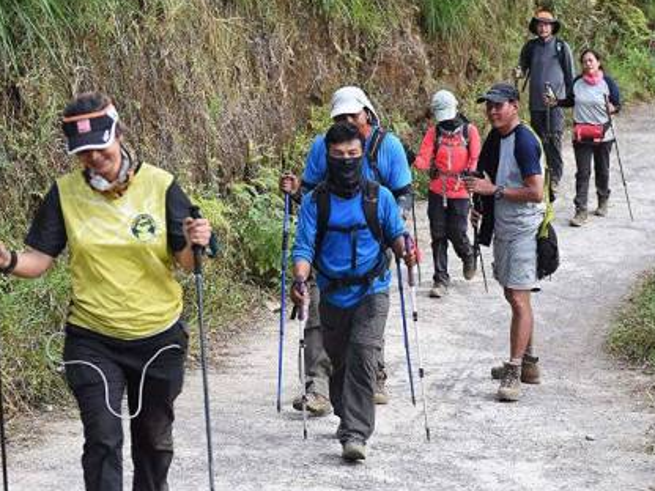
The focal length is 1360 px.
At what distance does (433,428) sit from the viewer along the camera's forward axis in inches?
340

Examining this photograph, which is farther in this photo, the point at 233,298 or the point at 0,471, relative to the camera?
the point at 233,298

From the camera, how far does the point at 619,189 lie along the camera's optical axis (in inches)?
669

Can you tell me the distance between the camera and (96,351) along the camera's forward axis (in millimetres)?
6023

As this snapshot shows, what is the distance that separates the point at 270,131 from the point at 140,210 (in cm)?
745

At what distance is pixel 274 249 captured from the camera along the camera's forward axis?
11976mm

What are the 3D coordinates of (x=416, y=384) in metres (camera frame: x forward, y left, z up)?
(9.70, -0.64, -1.00)

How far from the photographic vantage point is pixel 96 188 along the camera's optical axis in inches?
233

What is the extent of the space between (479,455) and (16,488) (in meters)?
2.67

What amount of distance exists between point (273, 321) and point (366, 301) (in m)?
3.80

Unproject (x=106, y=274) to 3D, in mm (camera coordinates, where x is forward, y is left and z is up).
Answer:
(5946, 953, -126)

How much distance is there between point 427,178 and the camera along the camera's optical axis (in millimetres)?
15845

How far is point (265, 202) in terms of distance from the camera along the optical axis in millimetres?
12474

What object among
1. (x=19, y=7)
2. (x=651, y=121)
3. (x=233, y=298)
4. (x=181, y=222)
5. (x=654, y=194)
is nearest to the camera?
(x=181, y=222)

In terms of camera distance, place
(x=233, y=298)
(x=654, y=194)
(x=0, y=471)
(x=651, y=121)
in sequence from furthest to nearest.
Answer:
(x=651, y=121) → (x=654, y=194) → (x=233, y=298) → (x=0, y=471)

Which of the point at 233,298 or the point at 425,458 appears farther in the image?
the point at 233,298

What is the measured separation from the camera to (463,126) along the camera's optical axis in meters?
12.1

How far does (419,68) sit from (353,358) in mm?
9356

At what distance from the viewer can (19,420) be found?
827 centimetres

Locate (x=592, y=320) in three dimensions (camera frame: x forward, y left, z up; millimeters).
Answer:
(11844, -2330, -657)

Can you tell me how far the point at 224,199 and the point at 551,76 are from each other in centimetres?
475

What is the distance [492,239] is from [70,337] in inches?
165

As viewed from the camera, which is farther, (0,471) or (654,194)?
(654,194)
